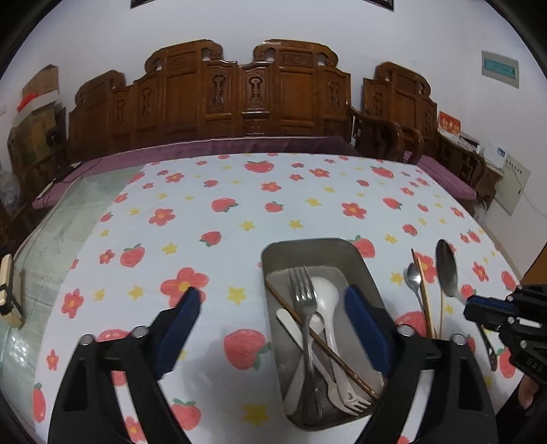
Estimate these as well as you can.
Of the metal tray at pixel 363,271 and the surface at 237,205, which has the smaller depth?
metal tray at pixel 363,271
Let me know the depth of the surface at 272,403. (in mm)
157
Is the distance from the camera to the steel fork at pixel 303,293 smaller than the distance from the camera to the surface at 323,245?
yep
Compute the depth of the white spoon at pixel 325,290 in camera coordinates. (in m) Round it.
0.23
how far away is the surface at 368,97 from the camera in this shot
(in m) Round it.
1.08
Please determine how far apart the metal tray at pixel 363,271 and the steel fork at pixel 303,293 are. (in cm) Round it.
8
